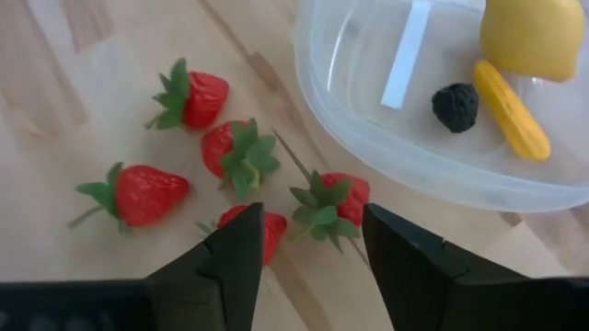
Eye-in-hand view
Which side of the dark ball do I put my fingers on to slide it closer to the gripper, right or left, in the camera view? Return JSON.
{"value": "right"}
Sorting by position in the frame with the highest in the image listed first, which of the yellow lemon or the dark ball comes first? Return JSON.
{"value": "the yellow lemon"}
